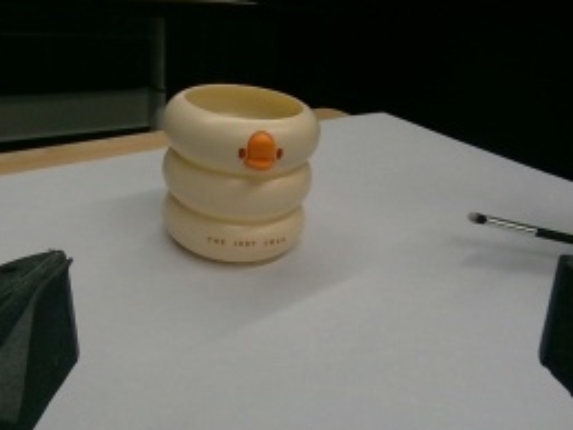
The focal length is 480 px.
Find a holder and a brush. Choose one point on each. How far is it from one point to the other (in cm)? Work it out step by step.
Holder: pixel (237, 173), depth ≈ 28.9 cm
Brush: pixel (518, 227), depth ≈ 37.7 cm
Offset in the image plane ≈ 21.9 cm
Depth offset = 37.7 - 28.9 = 8.8 cm
Distance = √(offset in the image plane² + depth offset²) = √(21.9² + 8.8²) = 23.6 cm
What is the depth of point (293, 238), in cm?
33.4
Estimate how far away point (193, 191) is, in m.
0.302
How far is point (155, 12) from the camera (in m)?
1.175
